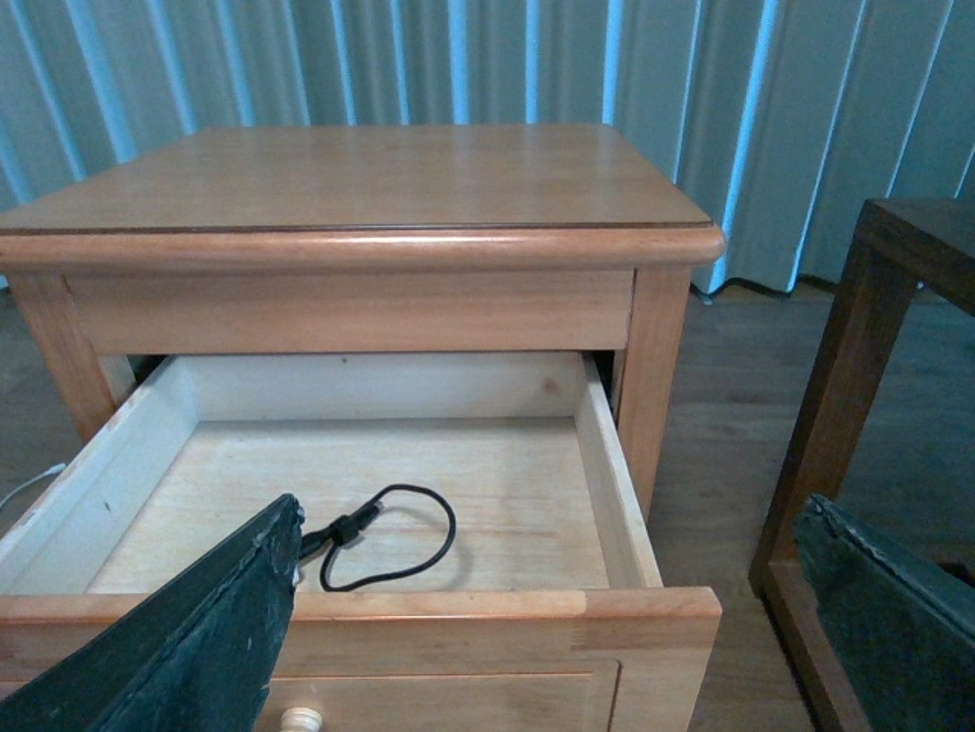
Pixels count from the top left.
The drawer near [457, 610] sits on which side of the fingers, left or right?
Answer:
left
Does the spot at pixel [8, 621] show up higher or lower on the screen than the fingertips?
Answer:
lower
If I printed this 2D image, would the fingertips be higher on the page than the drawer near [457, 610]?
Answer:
yes
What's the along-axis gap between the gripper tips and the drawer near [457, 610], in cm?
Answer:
9.1 centimeters
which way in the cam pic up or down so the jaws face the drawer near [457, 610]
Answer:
down
